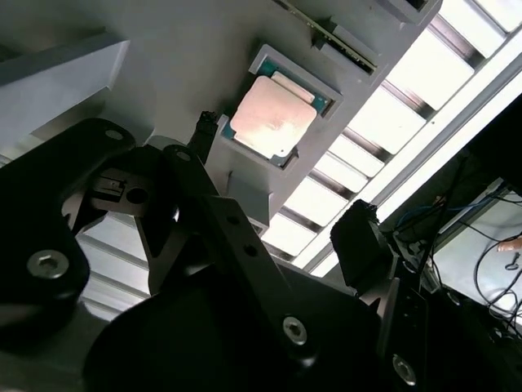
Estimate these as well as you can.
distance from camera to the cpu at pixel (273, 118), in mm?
About 198 mm.
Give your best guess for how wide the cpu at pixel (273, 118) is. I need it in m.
Just about 0.044 m.
